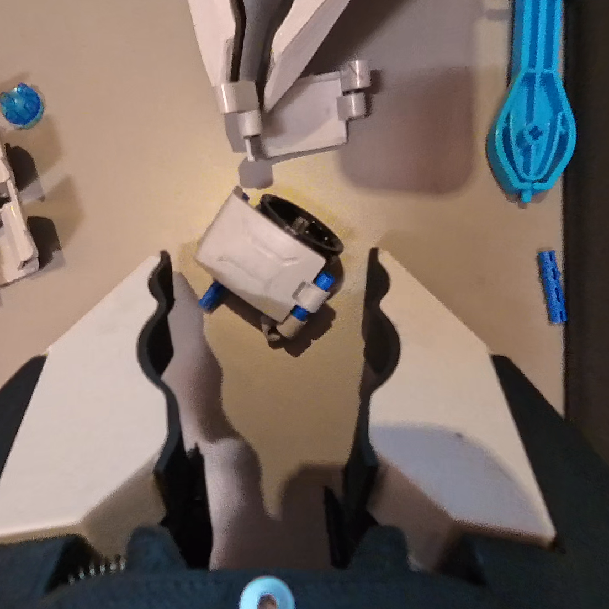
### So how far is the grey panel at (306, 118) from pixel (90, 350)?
About 115 millimeters apart.

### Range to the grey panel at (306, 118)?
The depth is 161 millimeters.

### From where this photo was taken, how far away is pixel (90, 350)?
88 millimeters from the camera.

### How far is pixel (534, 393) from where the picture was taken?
About 85 millimeters.

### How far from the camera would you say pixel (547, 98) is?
It's roughly 161 millimeters from the lens.

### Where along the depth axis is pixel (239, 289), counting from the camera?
I'd estimate 132 millimeters.

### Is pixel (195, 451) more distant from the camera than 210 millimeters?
Nope

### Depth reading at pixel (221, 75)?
Roughly 133 millimeters.

